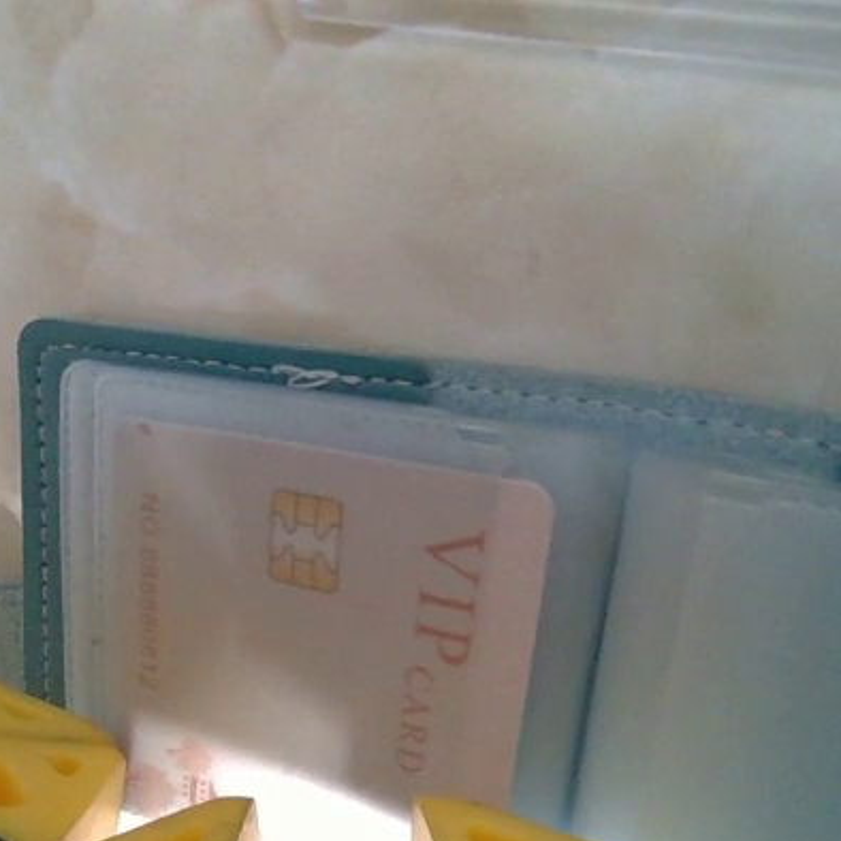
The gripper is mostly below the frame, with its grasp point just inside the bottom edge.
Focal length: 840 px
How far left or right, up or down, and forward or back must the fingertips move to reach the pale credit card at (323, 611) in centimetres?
left 0.1 centimetres, up 2.0 centimetres, forward 1.5 centimetres
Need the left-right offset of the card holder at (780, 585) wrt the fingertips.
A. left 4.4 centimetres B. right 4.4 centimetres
B.
